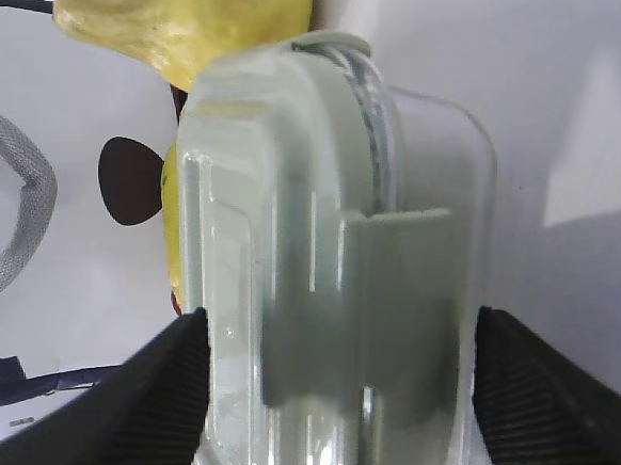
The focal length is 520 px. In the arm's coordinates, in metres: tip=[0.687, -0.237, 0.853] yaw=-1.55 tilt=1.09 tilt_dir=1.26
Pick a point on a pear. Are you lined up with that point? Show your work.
Pear: pixel (182, 30)
Where the gripper would land, going straight down: (338, 344)
Gap right in the image ≈ -0.082 m
Gap up in the image ≈ 0.085 m
Image right, in the arm's axes = (cos(yaw), sin(yaw)) = (cos(-1.55), sin(-1.55)) = (0.021, -1.000)
Image up, in the arm's axes = (-sin(yaw), cos(yaw)) = (1.000, 0.021)
Move = gap right × image right + gap up × image up = -0.082 × (0.021, -1.000) + 0.085 × (1.000, 0.021) = (0.083, 0.084) m
Target = tip + move = (0.687, -0.237) + (0.083, 0.084) = (0.770, -0.153) m
Distance to move = √(0.083² + 0.084²) = 0.118 m
Lined up (within 0.02 m)? 0.118 ≥ 0.02, so no
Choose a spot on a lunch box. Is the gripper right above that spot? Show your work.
Lunch box: pixel (321, 211)
Where the gripper would land, going straight down: (338, 344)
Gap right in the image ≈ 0.017 m, after correcting for the viewing angle (in raw pixels, the point is left of the landing spot)
Gap up in the image ≈ 0.033 m
Image right, in the arm's axes = (cos(yaw), sin(yaw)) = (cos(-1.55), sin(-1.55)) = (0.021, -1.000)
Image up, in the arm's axes = (-sin(yaw), cos(yaw)) = (1.000, 0.021)
Move = gap right × image right + gap up × image up = 0.017 × (0.021, -1.000) + 0.033 × (1.000, 0.021) = (0.033, -0.016) m
Target = tip + move = (0.687, -0.237) + (0.033, -0.016) = (0.720, -0.253) m
Distance to move = √(0.033² + (-0.016)²) = 0.037 m
Lined up (within 0.02 m)? 0.037 ≥ 0.02, so no
